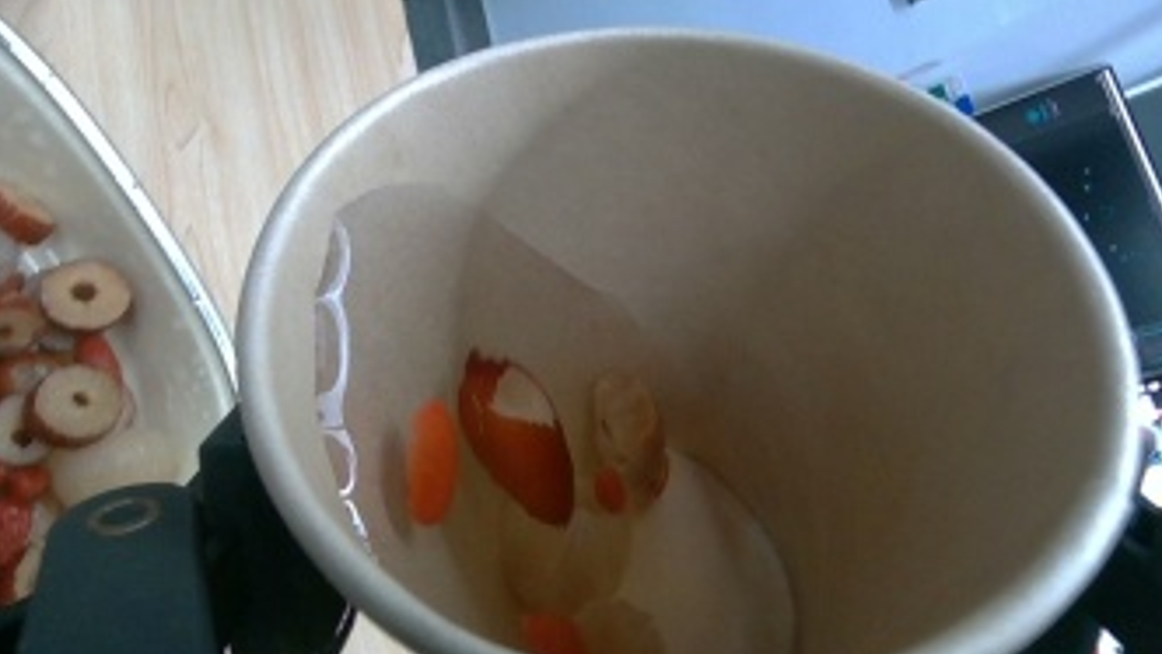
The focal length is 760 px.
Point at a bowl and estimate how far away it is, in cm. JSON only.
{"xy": [677, 211], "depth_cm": 12.2}
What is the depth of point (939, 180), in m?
0.091
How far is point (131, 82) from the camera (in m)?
0.326
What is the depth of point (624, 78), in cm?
10.4
